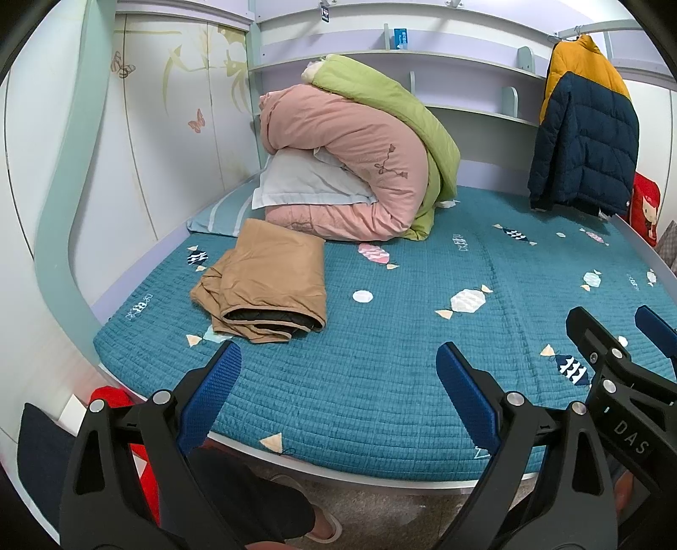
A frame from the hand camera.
Comparing how far point 259,405 and point 502,129 are from the camera, the nearer is point 259,405.
Measured from the camera, point 443,63 is 78 cm away.
The direct distance between point 166,240 and point 259,405 works out to 62 cm.
A string stretched from point 357,257 to point 413,144 would measure 35 cm.
